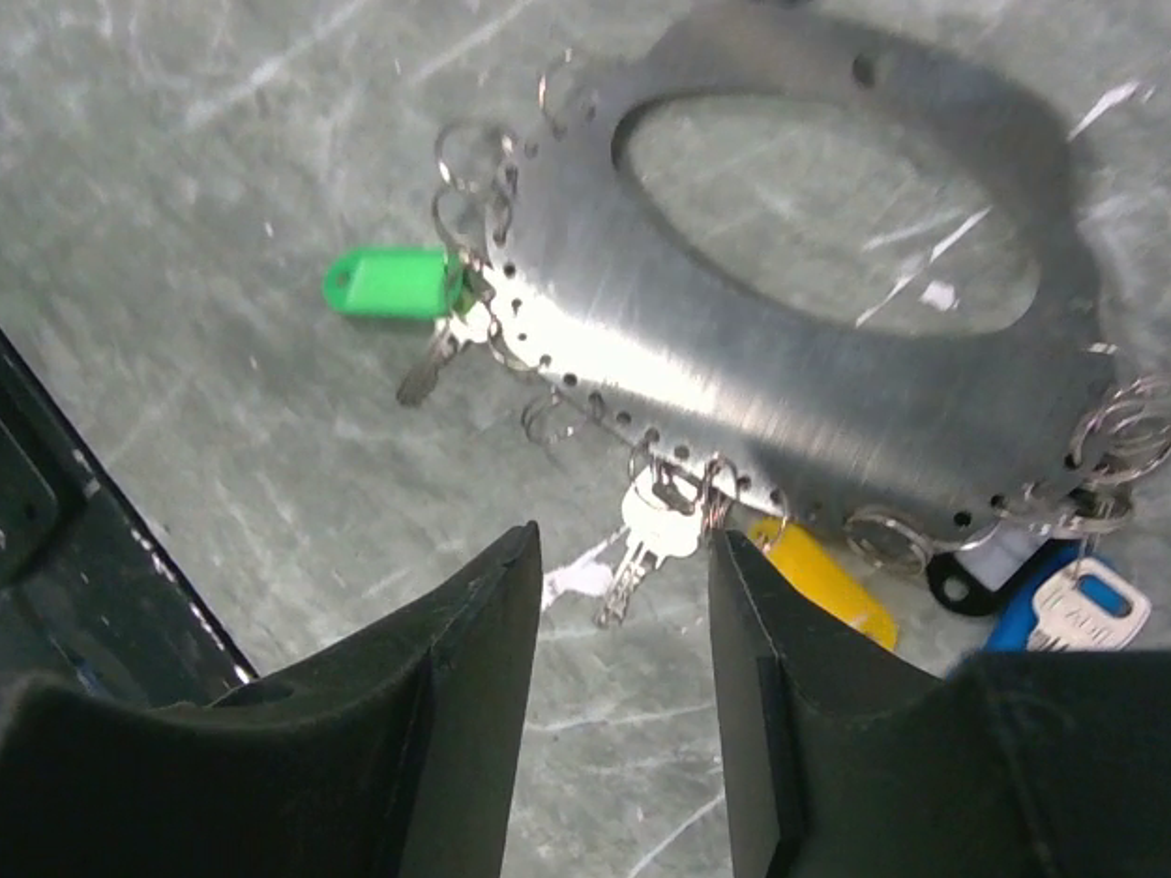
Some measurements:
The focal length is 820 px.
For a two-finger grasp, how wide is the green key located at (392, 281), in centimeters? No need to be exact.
2 cm
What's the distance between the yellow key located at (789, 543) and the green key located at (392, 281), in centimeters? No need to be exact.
14 cm
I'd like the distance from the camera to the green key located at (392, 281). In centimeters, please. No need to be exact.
24 cm
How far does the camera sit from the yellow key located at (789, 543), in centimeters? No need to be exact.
21 cm
